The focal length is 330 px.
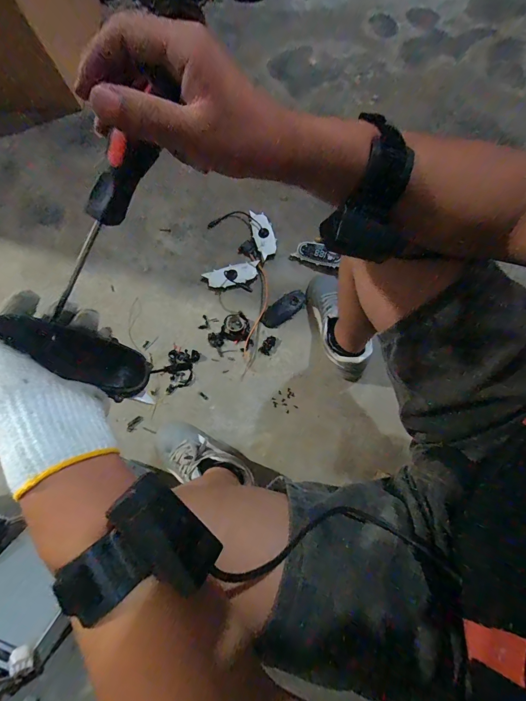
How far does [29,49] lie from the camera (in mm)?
844

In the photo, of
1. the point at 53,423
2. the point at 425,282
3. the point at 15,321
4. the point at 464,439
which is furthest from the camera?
the point at 464,439

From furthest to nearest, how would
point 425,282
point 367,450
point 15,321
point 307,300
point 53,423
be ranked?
point 307,300 > point 367,450 > point 425,282 > point 15,321 > point 53,423

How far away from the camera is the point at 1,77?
2.941 feet

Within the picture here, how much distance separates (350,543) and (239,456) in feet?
1.583

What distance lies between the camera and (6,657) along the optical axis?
1.460 ft

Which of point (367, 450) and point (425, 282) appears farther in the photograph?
point (367, 450)

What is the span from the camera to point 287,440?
0.778 meters

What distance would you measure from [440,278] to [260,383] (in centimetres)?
53.9

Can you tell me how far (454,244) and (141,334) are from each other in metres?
0.729

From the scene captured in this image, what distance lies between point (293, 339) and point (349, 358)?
0.529 feet

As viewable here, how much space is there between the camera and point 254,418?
0.792 m

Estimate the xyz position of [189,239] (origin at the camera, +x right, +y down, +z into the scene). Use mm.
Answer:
(-210, -317, 931)

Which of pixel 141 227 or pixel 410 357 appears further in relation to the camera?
pixel 141 227

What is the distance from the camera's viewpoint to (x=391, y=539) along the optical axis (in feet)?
1.086

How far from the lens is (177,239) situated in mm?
932

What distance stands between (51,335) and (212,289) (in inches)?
24.09

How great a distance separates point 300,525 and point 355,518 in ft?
0.236

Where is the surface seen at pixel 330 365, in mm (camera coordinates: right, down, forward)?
(167, 36, 811)

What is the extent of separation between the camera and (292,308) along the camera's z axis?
0.844 m

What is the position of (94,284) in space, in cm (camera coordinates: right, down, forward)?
(-45.6, -18.0, 89.3)

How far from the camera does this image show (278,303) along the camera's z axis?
0.853m

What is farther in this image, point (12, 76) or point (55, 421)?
point (12, 76)
